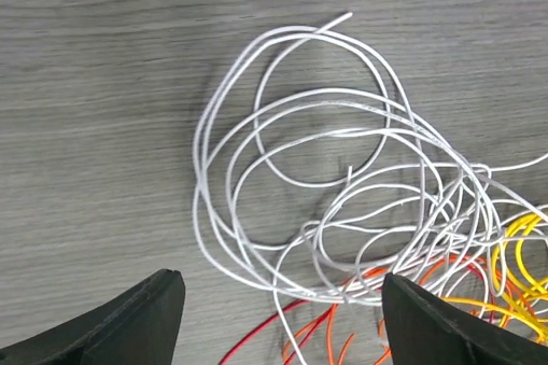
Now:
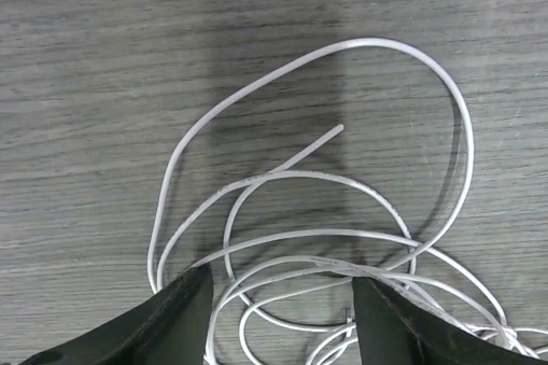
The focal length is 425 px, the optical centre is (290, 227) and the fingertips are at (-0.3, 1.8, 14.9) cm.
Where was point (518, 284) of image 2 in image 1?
[460, 137]
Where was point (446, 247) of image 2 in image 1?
[411, 103]
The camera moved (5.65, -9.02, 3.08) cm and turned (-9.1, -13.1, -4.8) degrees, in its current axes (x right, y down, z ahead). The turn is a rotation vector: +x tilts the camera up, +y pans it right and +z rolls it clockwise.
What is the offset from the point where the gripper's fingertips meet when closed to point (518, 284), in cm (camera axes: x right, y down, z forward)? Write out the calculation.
In image 1: (460, 137)
Lens distortion: small
Corrected for the turn = (460, 137) rotated by (9.1, 13.1, 4.8) degrees = (611, 67)
Disparity in y = 67 - 284 = -217 px
Pixels from centre = 67 - 227 = -160 px
Depth = (focal length * move down - pixels from centre * move ahead) / disparity = (425 * (-9.02) - (-160) * 3.08) / (-217) = (-3833.5 - (-492.8)) / (-217) = -3340.7 / (-217) = 15.4 cm
Right of the camera = (x - centre x) * depth / focal length = (518 - 290) * 15.4 / 425 = 8.3 cm
Down from the camera = (y - centre y) * depth / focal length = (284 - 227) * 15.4 / 425 = 2.1 cm
Offset = (right, down, depth) - fingertips = (8.3, 2.1, 15.4) - (-0.3, 1.8, 14.9) = (8.6, 0.3, 0.5) cm
Between the fingers? no
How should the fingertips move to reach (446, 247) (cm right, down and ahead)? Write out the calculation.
In image 1: (411, 103)
Lens distortion: small
Corrected for the turn = (411, 103) rotated by (9.1, 13.1, 4.8) degrees = (553, 24)
Disparity in y = 24 - 247 = -223 px
Pixels from centre = 24 - 227 = -203 px
Depth = (focal length * move down - pixels from centre * move ahead) / disparity = (425 * (-9.02) - (-203) * 3.08) / (-223) = (-3833.5 - (-625.24)) / (-223) = -3208.26 / (-223) = 14.4 cm
Right of the camera = (x - centre x) * depth / focal length = (446 - 290) * 14.4 / 425 = 5.3 cm
Down from the camera = (y - centre y) * depth / focal length = (247 - 227) * 14.4 / 425 = 0.7 cm
Offset = (right, down, depth) - fingertips = (5.3, 0.7, 14.4) - (-0.3, 1.8, 14.9) = (5.6, -1.1, -0.5) cm
Between the fingers? no
